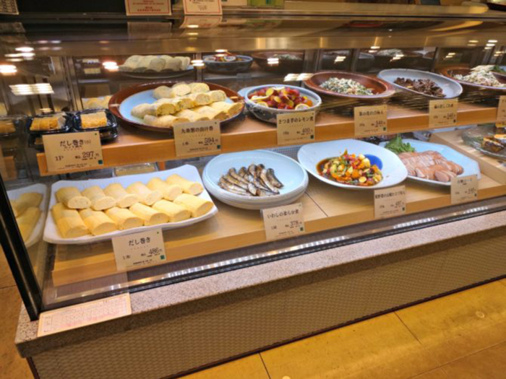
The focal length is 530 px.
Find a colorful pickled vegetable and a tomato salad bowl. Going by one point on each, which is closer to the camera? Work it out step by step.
Colorful pickled vegetable: at (350, 170), depth: about 158.4 cm
Tomato salad bowl: at (280, 101), depth: about 130.6 cm
Depths: 130.6 < 158.4
Closer: tomato salad bowl
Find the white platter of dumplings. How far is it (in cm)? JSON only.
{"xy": [126, 182], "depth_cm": 146.0}
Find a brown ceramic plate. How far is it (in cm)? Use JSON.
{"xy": [145, 96], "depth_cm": 129.4}
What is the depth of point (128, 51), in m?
1.210
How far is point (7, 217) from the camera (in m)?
1.071
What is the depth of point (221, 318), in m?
1.365
